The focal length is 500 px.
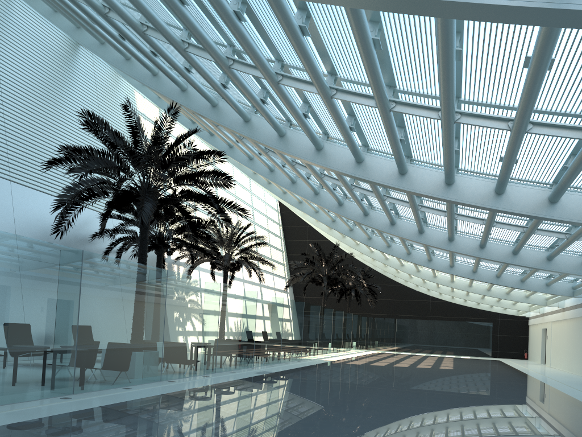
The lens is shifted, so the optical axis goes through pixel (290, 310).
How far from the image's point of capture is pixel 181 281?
12.4 metres

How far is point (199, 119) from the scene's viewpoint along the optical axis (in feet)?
52.1

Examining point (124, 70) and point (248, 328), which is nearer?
point (124, 70)

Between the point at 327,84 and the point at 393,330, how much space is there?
109 ft

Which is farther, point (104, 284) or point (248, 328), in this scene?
point (248, 328)

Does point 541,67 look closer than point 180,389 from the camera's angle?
Yes

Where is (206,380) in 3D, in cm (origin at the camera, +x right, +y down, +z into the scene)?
(-217, 178, 1268)

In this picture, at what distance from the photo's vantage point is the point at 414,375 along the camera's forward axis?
18065 millimetres

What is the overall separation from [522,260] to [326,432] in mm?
10716

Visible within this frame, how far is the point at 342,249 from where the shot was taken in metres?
42.2

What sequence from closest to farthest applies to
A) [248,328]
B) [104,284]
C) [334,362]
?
1. [104,284]
2. [248,328]
3. [334,362]

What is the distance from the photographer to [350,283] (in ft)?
121

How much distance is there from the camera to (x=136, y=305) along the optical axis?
35.1ft

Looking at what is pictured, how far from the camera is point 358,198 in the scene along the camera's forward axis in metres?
14.7

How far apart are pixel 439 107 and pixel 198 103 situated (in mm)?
6682

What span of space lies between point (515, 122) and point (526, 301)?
21731mm

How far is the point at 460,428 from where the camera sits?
7.97 meters

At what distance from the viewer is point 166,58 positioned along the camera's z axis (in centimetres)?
962

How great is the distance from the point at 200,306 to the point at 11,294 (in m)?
6.01

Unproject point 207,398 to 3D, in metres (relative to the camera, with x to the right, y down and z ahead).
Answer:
(-1.63, 1.72, 9.72)

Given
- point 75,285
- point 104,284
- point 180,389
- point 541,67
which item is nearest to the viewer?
point 541,67

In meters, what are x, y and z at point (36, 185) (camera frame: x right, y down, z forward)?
(-8.76, -4.29, 17.03)

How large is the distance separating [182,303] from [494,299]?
2529 centimetres
